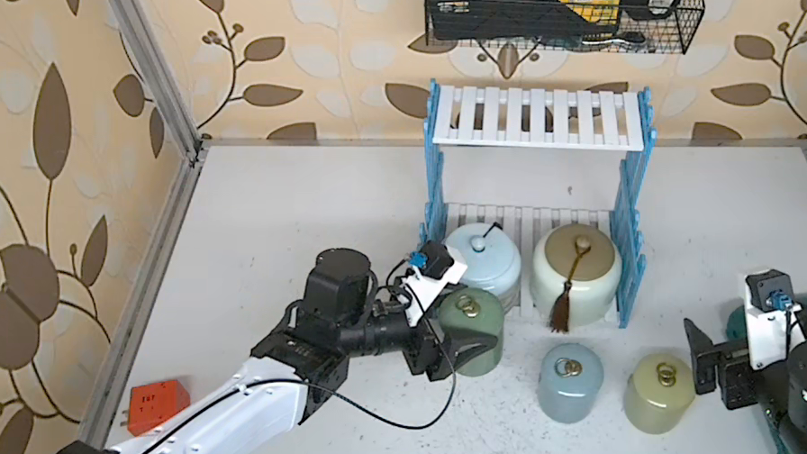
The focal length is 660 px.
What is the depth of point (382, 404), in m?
0.918
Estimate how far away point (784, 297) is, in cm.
57.3
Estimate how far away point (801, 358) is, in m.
0.528
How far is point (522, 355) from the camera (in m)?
0.961
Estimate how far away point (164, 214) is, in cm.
119.1
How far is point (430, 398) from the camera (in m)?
0.921
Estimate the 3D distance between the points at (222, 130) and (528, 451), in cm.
81.3
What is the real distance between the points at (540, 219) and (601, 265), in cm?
20.2
